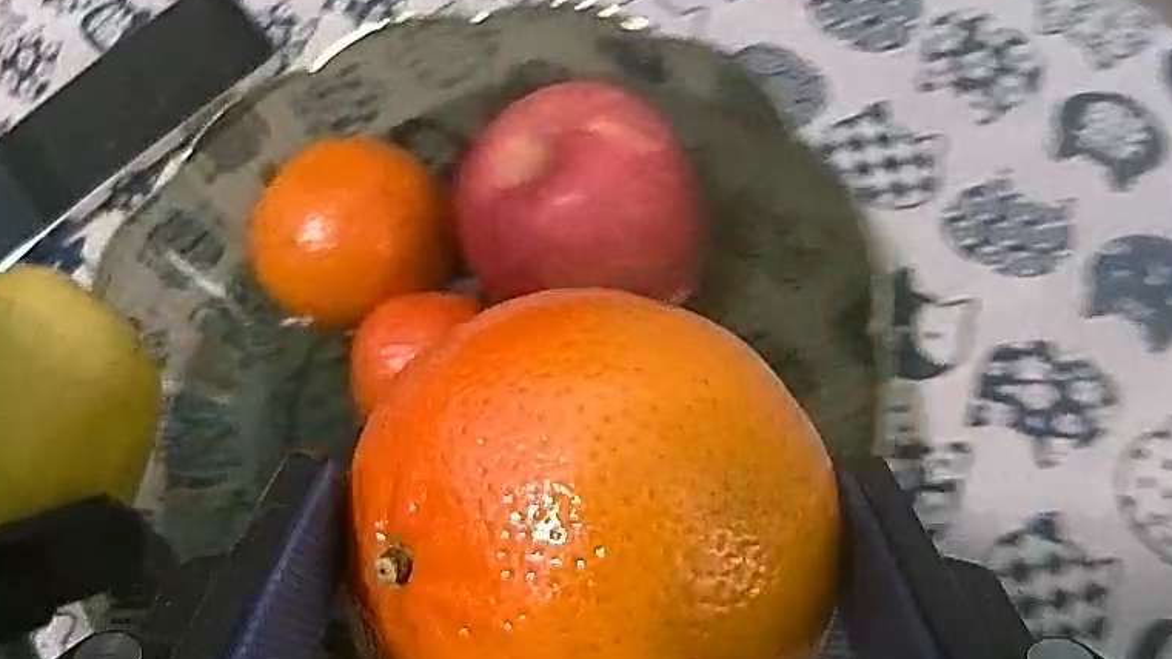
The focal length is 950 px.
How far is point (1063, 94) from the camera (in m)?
0.286
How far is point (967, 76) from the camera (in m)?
0.298
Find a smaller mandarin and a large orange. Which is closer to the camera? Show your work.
Smaller mandarin: at (354, 222), depth ≈ 27.7 cm
Large orange: at (593, 507), depth ≈ 9.3 cm
Compare the depths: 9.3 < 27.7
Closer: large orange
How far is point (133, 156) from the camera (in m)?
0.363
